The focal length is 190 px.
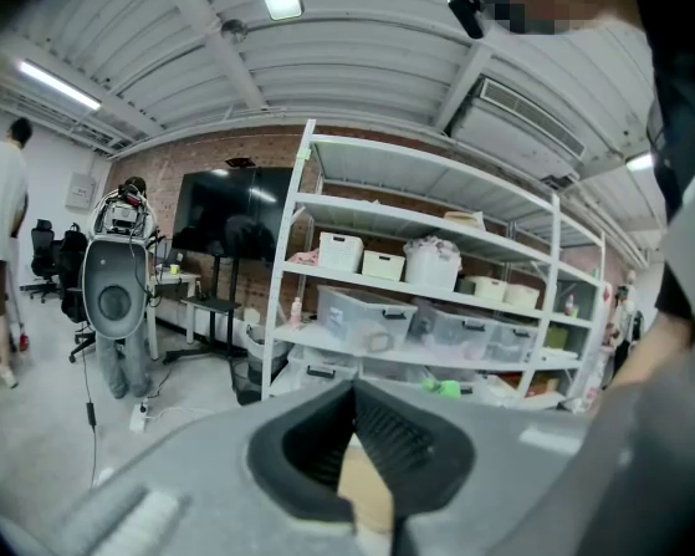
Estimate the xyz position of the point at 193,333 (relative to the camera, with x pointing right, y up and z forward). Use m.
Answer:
(-1.572, -0.549, 1.550)

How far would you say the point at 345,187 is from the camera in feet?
5.331

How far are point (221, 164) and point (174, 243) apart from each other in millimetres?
998

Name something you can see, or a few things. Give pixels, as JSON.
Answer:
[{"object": "grey machine", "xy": [113, 290]}]

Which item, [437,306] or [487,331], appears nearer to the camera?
[487,331]

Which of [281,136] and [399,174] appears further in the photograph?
[281,136]

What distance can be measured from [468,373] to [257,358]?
1.633 m

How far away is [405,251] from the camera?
124.6 centimetres

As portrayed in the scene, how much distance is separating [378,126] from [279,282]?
175.5cm

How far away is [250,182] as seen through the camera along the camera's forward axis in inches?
48.39

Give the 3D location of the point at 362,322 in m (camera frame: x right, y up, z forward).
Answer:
(0.078, -0.231, 0.951)

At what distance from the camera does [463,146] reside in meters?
1.459

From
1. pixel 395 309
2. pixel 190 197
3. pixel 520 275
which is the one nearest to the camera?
pixel 395 309

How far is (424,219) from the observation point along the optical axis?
101.4 centimetres

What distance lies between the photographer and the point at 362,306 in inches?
34.63

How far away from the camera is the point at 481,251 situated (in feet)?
4.467

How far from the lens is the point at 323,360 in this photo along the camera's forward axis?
1.285 metres

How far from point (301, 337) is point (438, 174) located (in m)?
1.407
